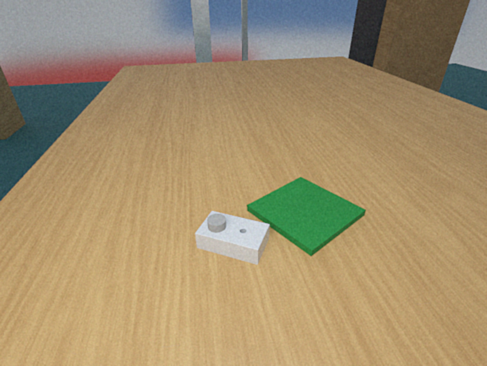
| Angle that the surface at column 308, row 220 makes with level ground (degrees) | 0 degrees |
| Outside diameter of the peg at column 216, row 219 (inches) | 0.8 in |
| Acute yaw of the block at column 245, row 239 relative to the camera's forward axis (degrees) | 69 degrees |
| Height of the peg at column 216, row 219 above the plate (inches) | 0.4 in |
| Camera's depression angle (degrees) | 33 degrees |
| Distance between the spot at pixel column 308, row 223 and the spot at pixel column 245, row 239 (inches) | 3.2 in |
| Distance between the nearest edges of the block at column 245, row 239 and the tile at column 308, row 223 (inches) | 0.6 in |
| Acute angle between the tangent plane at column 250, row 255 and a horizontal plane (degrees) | 90 degrees |
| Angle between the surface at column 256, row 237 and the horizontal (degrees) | 0 degrees |
